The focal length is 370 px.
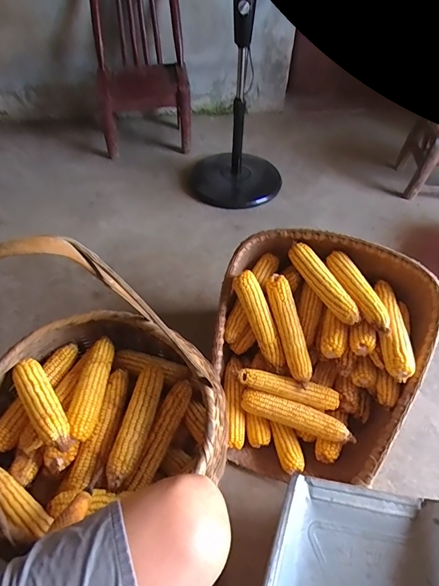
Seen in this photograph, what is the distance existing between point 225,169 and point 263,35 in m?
0.608

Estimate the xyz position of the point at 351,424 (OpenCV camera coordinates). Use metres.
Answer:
(0.286, 0.285, 0.812)

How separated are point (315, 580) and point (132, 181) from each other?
1243mm

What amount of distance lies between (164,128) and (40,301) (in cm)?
104.5

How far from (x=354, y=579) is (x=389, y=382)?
34.6 cm

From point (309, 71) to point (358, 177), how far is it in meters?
0.550

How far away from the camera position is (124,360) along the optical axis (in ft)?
2.479

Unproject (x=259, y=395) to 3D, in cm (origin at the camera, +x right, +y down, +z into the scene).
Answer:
(8.5, 21.5, 78.3)

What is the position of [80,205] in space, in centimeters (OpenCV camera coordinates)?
(-46.6, -29.2, 121.5)

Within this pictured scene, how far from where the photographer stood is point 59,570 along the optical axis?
0.317 m

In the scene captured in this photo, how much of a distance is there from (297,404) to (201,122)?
1320mm

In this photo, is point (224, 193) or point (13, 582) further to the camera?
point (224, 193)

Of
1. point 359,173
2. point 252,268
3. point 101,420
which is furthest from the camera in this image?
point 359,173

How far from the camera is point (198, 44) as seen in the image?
4.687 feet

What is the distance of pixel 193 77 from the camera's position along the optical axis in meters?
1.509

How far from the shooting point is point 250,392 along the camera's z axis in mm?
788

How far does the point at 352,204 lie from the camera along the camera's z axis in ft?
4.513

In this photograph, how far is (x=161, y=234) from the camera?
1.264m

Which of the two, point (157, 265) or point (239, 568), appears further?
point (157, 265)

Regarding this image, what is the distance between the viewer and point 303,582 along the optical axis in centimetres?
64.2

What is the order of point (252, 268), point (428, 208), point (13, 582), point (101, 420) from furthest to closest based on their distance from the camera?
point (428, 208), point (252, 268), point (101, 420), point (13, 582)

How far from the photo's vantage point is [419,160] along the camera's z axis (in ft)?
4.553

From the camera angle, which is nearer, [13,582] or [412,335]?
[13,582]
